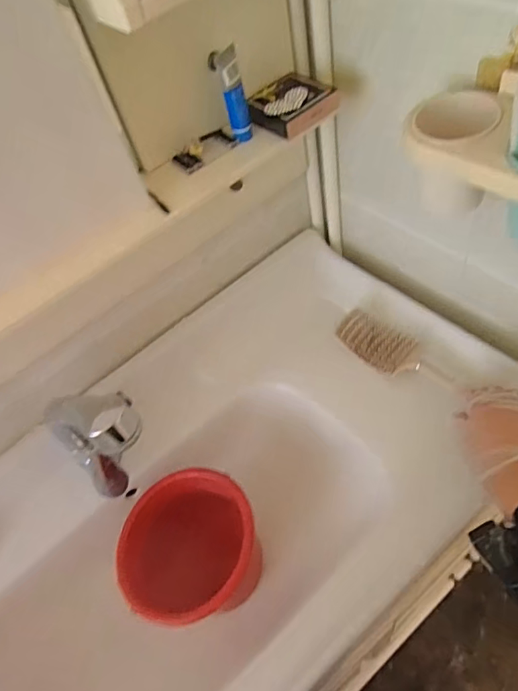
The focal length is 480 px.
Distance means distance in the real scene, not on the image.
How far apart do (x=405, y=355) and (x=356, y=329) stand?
0.09 metres

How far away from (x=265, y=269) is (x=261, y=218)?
0.09 meters

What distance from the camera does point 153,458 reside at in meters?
0.75

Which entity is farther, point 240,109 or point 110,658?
point 110,658

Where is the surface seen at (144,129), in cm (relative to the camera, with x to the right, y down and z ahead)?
(-13.2, -24.7, 55.4)

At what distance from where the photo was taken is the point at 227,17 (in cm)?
54.8

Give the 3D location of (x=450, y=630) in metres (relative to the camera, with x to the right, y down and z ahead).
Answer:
(0.468, 0.695, 1.181)

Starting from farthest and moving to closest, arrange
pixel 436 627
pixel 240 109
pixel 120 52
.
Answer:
pixel 436 627, pixel 240 109, pixel 120 52

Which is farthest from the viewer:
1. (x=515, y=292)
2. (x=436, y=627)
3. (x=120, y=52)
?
(x=436, y=627)

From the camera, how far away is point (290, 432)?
29.64 inches

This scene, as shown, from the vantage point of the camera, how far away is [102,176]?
502 mm

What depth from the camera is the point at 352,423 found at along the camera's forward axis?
0.70m

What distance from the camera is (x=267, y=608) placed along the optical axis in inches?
30.32

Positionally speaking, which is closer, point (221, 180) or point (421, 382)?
point (221, 180)

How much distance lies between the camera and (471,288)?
2.220ft

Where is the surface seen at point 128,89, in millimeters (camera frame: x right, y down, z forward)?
(-140, -275, 518)

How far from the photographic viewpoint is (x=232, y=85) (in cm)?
52.6

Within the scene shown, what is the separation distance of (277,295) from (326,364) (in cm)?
14.4

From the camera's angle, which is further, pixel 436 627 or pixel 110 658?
pixel 436 627

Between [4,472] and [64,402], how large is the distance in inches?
8.45

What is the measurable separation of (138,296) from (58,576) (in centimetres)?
43.0

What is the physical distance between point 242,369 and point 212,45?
0.45m

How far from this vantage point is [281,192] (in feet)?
2.46
